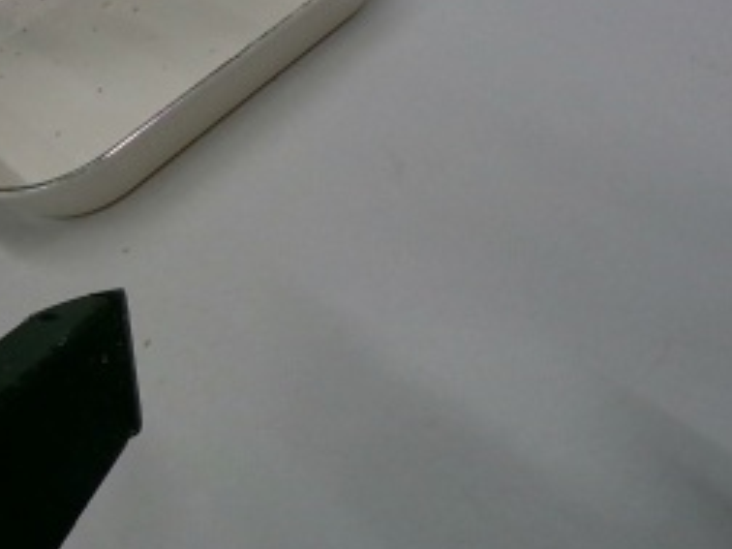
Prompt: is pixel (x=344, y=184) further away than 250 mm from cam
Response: Nope

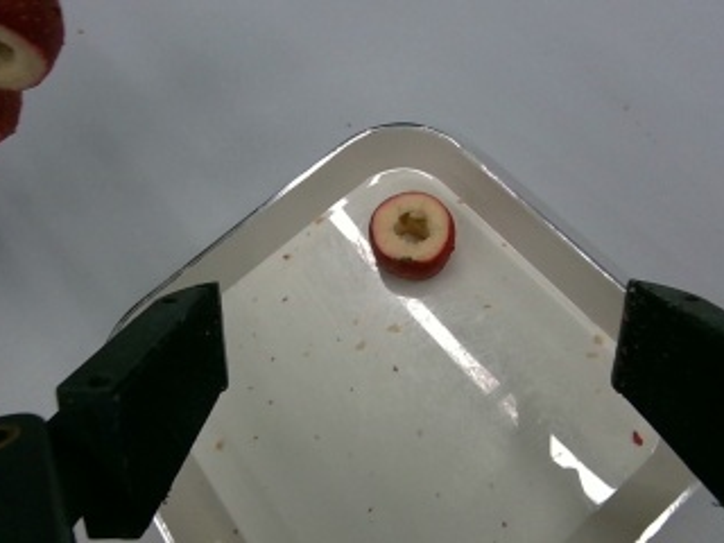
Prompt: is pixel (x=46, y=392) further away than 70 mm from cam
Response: Yep

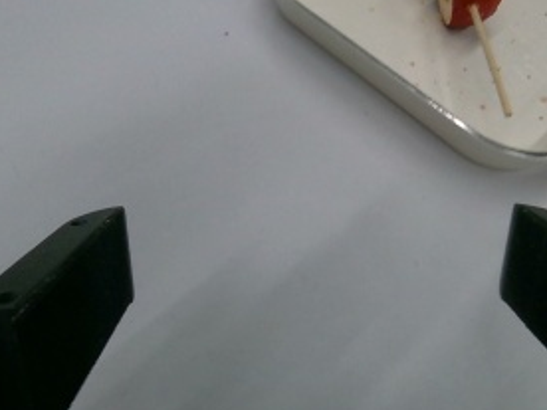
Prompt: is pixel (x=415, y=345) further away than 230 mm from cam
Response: Nope

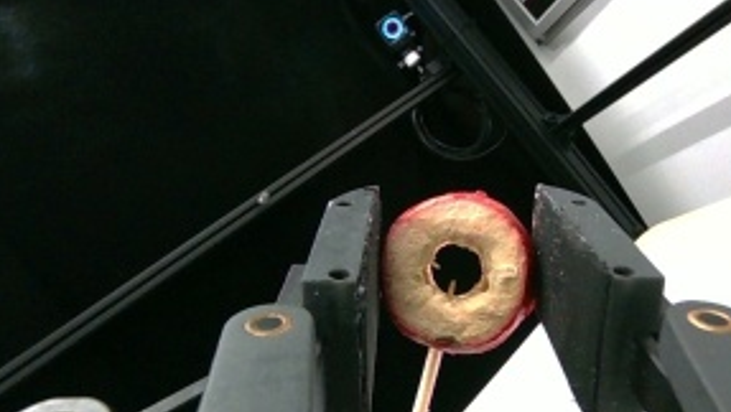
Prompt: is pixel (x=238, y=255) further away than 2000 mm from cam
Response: Nope

